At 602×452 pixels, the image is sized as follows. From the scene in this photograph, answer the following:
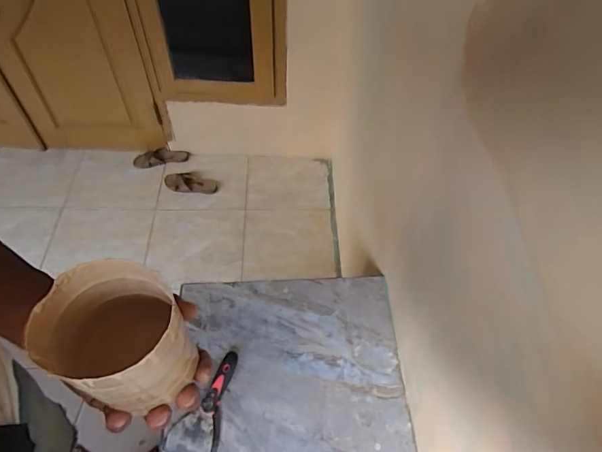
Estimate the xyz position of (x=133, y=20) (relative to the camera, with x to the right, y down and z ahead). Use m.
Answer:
(-0.557, -0.687, 1.466)

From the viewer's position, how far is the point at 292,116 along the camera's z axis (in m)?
1.820

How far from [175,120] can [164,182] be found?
260 mm

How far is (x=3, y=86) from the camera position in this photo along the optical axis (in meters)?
1.650

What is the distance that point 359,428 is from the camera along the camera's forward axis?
0.852 metres

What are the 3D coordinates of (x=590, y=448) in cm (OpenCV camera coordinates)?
(25.8, 19.8, 37.5)

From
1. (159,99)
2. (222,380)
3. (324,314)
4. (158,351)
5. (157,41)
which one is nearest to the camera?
(158,351)

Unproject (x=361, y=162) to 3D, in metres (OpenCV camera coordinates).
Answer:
(0.266, -0.278, 1.880)

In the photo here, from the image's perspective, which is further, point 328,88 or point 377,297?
point 328,88

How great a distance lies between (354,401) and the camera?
881 mm

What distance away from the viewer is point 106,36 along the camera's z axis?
151.3cm

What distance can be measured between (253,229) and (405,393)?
1.043 meters

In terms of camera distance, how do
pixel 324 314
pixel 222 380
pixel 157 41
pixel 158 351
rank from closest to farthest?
pixel 158 351 → pixel 222 380 → pixel 324 314 → pixel 157 41

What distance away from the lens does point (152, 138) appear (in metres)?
1.861

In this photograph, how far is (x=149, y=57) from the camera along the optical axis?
158.7 cm

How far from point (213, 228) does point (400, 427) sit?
1.150 m

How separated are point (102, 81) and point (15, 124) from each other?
44.1 cm

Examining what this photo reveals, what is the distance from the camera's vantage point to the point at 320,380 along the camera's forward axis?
0.897m

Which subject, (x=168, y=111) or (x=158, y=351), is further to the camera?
(x=168, y=111)

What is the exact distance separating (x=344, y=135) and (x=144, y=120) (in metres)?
0.834

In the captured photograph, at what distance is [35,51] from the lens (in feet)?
5.074

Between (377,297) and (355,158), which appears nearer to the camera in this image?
(377,297)

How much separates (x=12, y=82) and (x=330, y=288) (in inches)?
57.35
